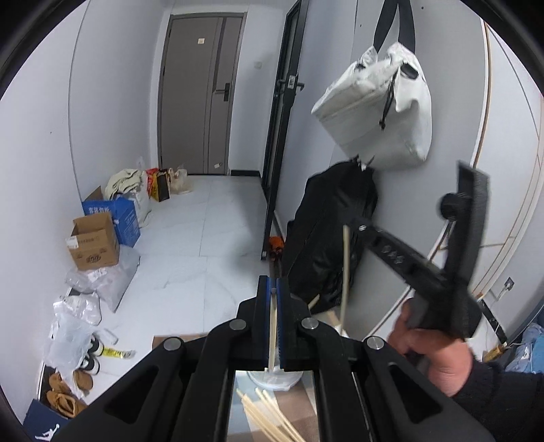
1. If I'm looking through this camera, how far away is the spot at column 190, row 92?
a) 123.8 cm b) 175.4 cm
b) 175.4 cm
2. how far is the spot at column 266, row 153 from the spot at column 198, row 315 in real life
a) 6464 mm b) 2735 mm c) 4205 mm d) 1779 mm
d) 1779 mm
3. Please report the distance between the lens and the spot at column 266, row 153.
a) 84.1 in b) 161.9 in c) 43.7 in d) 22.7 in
a) 84.1 in
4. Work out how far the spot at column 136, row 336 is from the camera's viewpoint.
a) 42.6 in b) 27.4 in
b) 27.4 in
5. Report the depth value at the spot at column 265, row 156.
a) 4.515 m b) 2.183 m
b) 2.183 m
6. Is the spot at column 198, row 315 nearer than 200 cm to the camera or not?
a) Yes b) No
a) Yes
